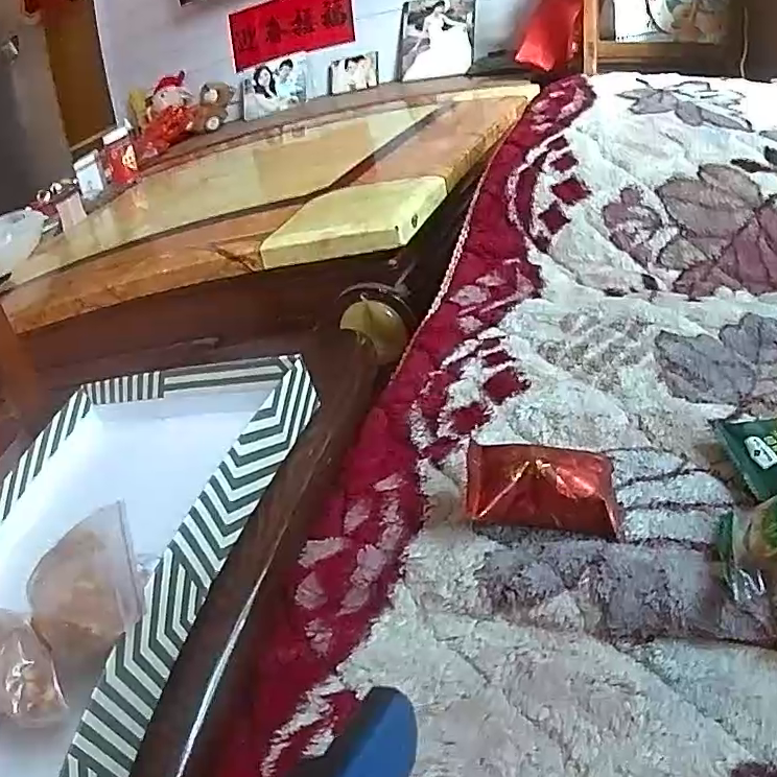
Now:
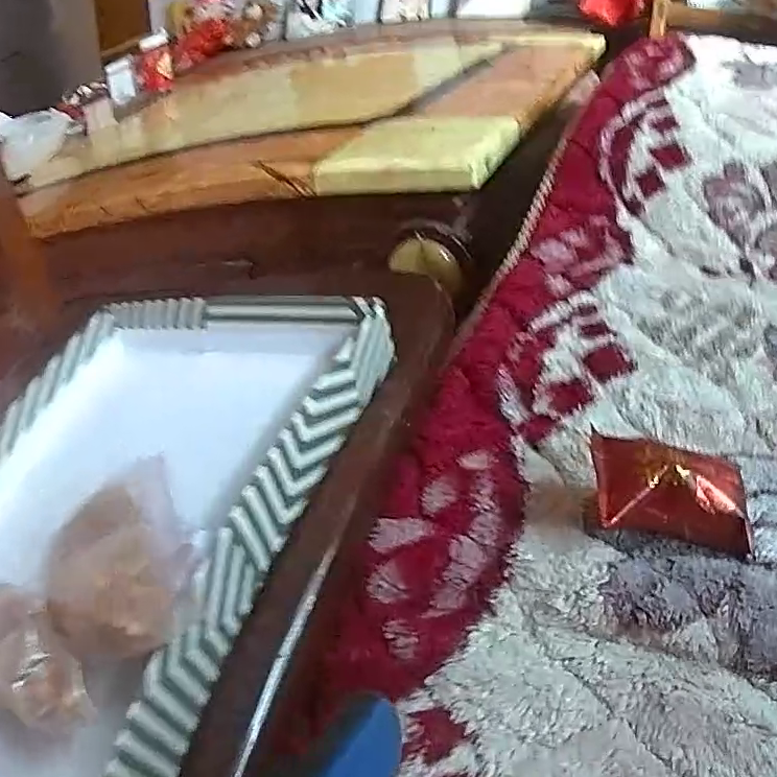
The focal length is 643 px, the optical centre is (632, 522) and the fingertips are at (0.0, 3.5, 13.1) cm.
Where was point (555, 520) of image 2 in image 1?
[448, 525]
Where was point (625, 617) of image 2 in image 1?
[496, 597]
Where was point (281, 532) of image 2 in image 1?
[220, 555]
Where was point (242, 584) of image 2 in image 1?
[187, 598]
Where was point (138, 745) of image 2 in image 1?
[98, 724]
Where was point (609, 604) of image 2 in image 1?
[482, 586]
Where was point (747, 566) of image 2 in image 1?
[614, 544]
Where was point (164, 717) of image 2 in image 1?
[122, 705]
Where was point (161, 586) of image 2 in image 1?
[114, 596]
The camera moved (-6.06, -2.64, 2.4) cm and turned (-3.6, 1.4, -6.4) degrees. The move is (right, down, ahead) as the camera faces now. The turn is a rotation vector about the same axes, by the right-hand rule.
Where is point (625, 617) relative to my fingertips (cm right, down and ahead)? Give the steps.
Same point in image 1: (496, 597)
Lens distortion: small
Without the rotation = (496, 597) rotated by (3.6, -1.4, 6.4) degrees = (475, 540)
Parallax in x = 475 - 625 = -150 px
Pixels from centre = 475 - 632 = -157 px
Depth = (focal length * move right - pixels from centre * move ahead) / parallax = (643 * (-6.06) - (-157) * 2.4) / (-150) = (-3896.58 - (-376.8)) / (-150) = -3519.78 / (-150) = 23.5 cm
Right of the camera = (x - centre x) * depth / focal length = (625 - 632) * 23.5 / 643 = -0.3 cm
Down from the camera = (y - centre y) * depth / focal length = (617 - 522) * 23.5 / 643 = 3.5 cm
From the fingertips = (right, down, depth) - fingertips = (-0.3, 3.5, 23.5) - (0.0, 3.5, 13.1) = (-0.3, 0.0, 10.4) cm
Between the fingers? no
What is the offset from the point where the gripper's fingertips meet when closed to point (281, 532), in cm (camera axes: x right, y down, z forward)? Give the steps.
Same point in image 1: (220, 555)
Lens distortion: too large to triangulate
Depth by eye ~ 23.0 cm
Right of the camera ~ -14.1 cm
Down from the camera ~ 0.4 cm
From the fingertips = (right, down, depth) - fingertips = (-14.1, 0.4, 23.0) - (0.0, 3.5, 13.1) = (-14.1, -3.1, 9.9) cm
Between the fingers? no
